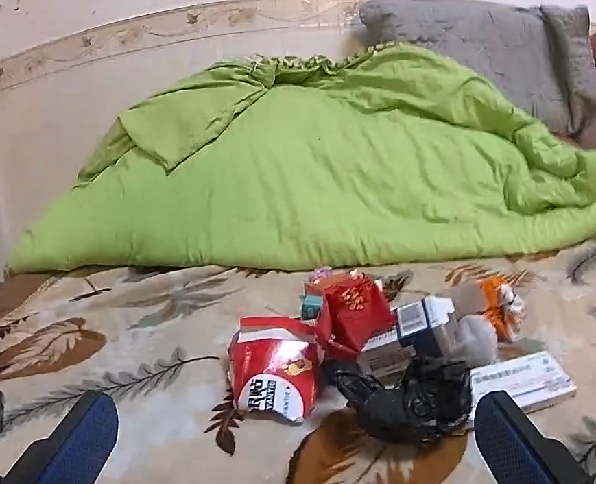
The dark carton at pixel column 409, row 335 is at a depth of 32 cm.
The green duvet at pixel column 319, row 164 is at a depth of 75 cm.
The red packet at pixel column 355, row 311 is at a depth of 33 cm.
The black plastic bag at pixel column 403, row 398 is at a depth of 25 cm.
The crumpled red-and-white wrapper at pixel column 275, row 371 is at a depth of 32 cm.
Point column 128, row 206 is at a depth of 68 cm.
